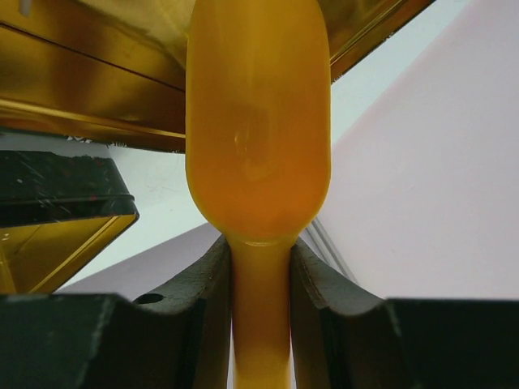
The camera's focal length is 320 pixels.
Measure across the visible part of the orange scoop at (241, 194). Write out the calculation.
True size ≈ 5.0 cm
Edge pixels: (191, 194), (326, 194)
Apparent size = 326 − 191 = 135 px
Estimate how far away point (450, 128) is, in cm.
40.3
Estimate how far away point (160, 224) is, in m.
0.44
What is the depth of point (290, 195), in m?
0.11
